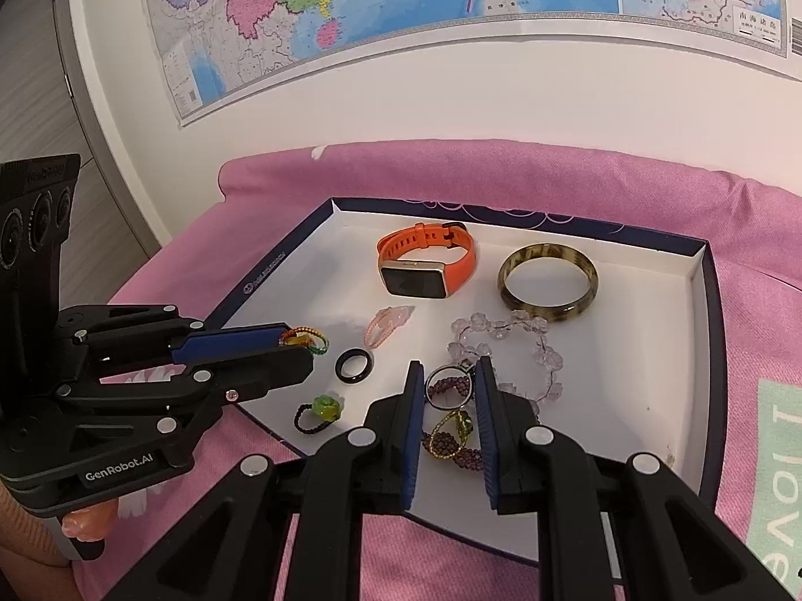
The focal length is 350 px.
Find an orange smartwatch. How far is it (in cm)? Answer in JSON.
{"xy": [433, 279], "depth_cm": 20.9}
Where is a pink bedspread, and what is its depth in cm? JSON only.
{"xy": [421, 574], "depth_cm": 10.8}
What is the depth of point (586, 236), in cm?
21.0
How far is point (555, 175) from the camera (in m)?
0.27
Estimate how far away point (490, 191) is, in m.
0.30
